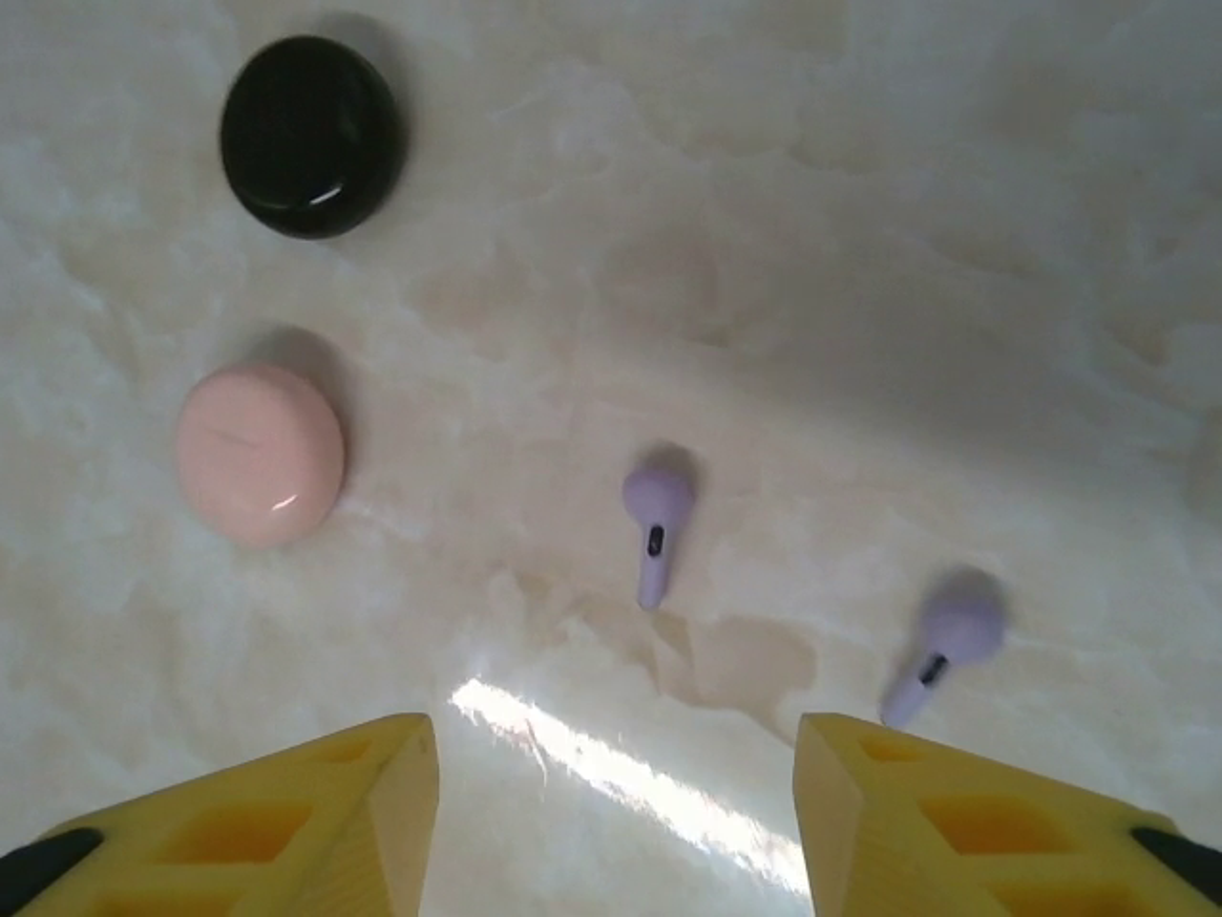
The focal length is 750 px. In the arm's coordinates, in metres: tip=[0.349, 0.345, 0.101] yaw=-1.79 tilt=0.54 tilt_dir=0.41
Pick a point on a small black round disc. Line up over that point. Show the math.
Small black round disc: at (312, 132)
Spot straight below the gripper: (737, 610)
Offset right in the image ≈ -0.099 m
Offset up in the image ≈ 0.116 m
Image right, in the arm's axes = (cos(yaw), sin(yaw)) = (cos(-1.79), sin(-1.79)) = (-0.217, -0.976)
Image up, in the arm's axes = (-sin(yaw), cos(yaw)) = (0.976, -0.217)
Move = offset right × image right + offset up × image up = -0.099 × (-0.217, -0.976) + 0.116 × (0.976, -0.217) = (0.135, 0.071) m
Target = tip + move = (0.349, 0.345) + (0.135, 0.071) = (0.484, 0.416) m
Length of the move = √(0.135² + 0.071²) = 0.153 m
Lined up before the move (within 0.02 m)? 0.153 ≥ 0.02, so no
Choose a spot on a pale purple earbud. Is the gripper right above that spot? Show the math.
Pale purple earbud: at (659, 497)
Spot straight below the gripper: (737, 610)
Offset right in the image ≈ -0.015 m
Offset up in the image ≈ 0.027 m
Image right, in the arm's axes = (cos(yaw), sin(yaw)) = (cos(-1.79), sin(-1.79)) = (-0.217, -0.976)
Image up, in the arm's axes = (-sin(yaw), cos(yaw)) = (0.976, -0.217)
Move = offset right × image right + offset up × image up = -0.015 × (-0.217, -0.976) + 0.027 × (0.976, -0.217) = (0.030, 0.009) m
Target = tip + move = (0.349, 0.345) + (0.030, 0.009) = (0.379, 0.354) m
Length of the move = √(0.030² + 0.009²) = 0.031 m
Lined up (within 0.02 m)? 0.031 ≥ 0.02, so no
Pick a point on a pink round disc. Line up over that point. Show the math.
Pink round disc: at (260, 440)
Spot straight below the gripper: (737, 610)
Offset right in the image ≈ -0.118 m
Offset up in the image ≈ 0.041 m
Image right, in the arm's axes = (cos(yaw), sin(yaw)) = (cos(-1.79), sin(-1.79)) = (-0.217, -0.976)
Image up, in the arm's axes = (-sin(yaw), cos(yaw)) = (0.976, -0.217)
Move = offset right × image right + offset up × image up = -0.118 × (-0.217, -0.976) + 0.041 × (0.976, -0.217) = (0.066, 0.106) m
Target = tip + move = (0.349, 0.345) + (0.066, 0.106) = (0.415, 0.451) m
Length of the move = √(0.066² + 0.106²) = 0.125 m
Lined up before the move (within 0.02 m)? 0.125 ≥ 0.02, so no
